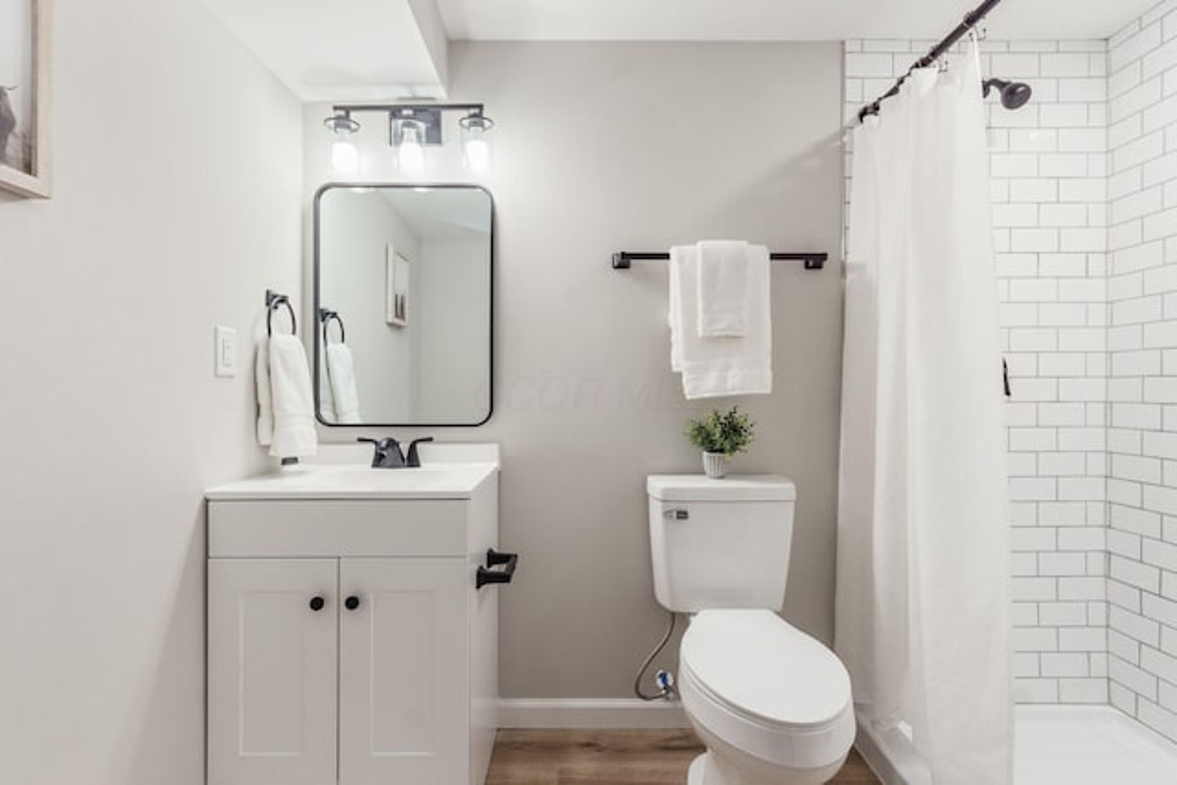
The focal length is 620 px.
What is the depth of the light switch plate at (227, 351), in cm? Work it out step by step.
Endpoints: (225, 326), (225, 378)
Physical span ≈ 12.6 cm
Apparent span = 378 - 326 = 52 px
Distance from the camera = focal length · physical span / apparent span = 620 · 12.6 / 52 = 150.2 cm
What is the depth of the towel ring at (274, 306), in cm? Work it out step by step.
Endpoints: (267, 289), (270, 335)
Physical span ≈ 12.9 cm
Apparent span = √((270 - 267)² + (335 - 289)²) = 46 px
Distance from the camera = focal length · physical span / apparent span = 620 · 12.9 / 46 = 173.9 cm
